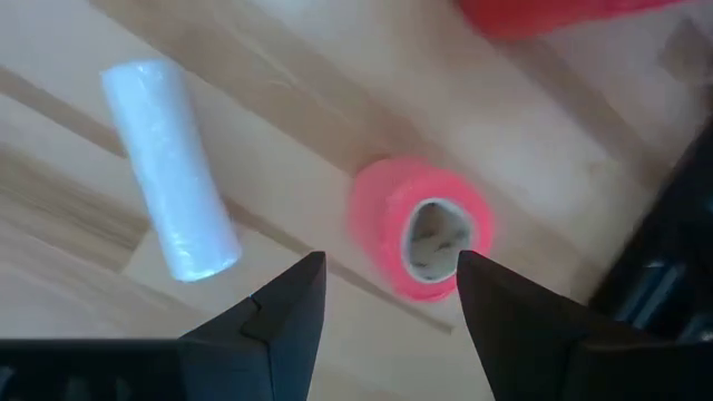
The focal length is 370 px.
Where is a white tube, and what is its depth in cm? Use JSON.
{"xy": [145, 89], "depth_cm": 12.4}
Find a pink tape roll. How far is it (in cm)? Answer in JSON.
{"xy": [419, 212], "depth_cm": 12.6}
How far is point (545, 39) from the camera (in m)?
0.181
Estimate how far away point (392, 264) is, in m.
0.127
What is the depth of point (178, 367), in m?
0.036
